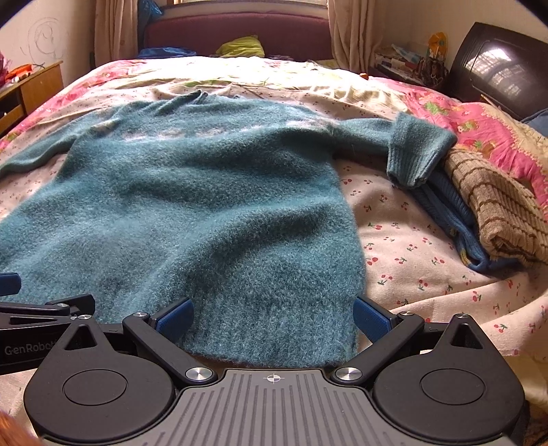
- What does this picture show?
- A blue-green knitted garment is spread out on a bed with floral bedding, with a black gripper at the bottom of the view.
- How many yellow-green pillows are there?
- Just one
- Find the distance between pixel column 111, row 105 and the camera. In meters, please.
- roughly 0.451 m
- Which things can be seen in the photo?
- Knitted garment, floral bedding, pillows, curtains, black gripper
